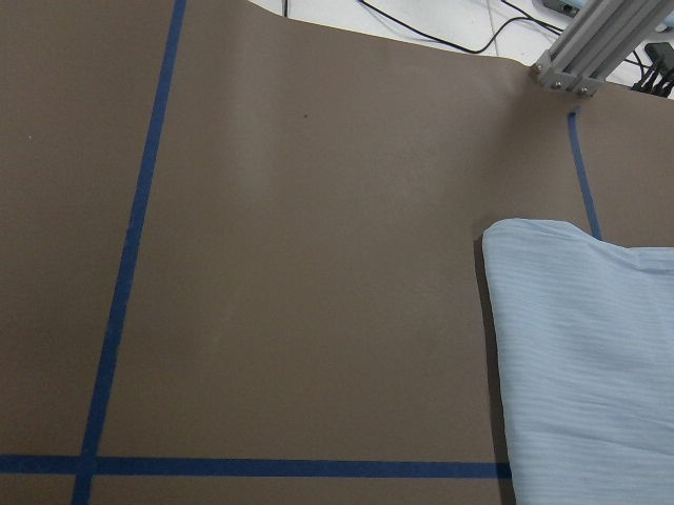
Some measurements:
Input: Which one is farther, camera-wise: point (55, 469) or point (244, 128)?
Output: point (244, 128)
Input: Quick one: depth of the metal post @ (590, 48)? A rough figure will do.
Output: 47 centimetres
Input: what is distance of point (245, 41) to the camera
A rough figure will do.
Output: 45 centimetres
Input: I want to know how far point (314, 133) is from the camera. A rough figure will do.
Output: 42 centimetres
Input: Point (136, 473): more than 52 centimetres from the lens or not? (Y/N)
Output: N
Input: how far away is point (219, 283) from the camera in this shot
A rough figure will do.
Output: 35 centimetres
